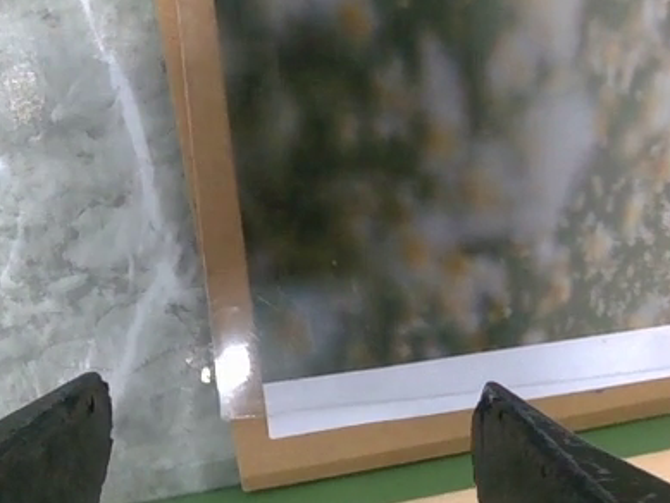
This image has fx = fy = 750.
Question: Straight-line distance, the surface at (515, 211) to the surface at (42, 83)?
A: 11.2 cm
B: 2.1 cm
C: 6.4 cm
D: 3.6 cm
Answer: A

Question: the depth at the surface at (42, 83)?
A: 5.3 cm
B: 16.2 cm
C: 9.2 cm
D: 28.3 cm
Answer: B

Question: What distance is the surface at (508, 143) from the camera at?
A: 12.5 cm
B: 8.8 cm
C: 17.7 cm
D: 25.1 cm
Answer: C

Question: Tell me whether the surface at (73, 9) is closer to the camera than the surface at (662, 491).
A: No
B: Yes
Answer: A

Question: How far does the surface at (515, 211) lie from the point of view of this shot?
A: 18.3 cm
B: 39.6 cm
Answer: A

